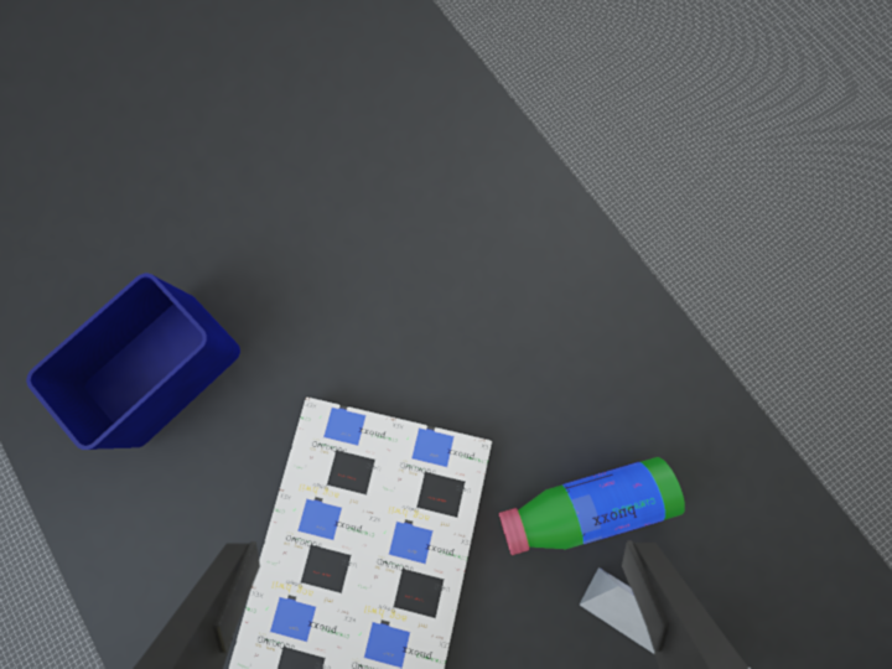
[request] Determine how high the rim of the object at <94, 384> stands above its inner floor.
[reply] approx. 5.5 cm
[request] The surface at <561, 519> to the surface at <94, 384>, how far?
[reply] approx. 39.4 cm
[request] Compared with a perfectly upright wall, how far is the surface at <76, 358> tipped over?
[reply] approx. 0°
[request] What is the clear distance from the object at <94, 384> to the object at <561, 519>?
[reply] approx. 25.0 cm
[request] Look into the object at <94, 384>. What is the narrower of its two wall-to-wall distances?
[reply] approx. 7.3 cm
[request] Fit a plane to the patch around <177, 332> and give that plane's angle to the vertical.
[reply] approx. 90°
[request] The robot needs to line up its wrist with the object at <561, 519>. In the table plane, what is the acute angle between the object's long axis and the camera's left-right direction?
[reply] approx. 16°
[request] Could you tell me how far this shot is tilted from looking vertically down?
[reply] approx. 12°
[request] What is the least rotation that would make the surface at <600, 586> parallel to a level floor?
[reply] approx. 90°
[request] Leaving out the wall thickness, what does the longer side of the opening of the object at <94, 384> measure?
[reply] approx. 11.3 cm
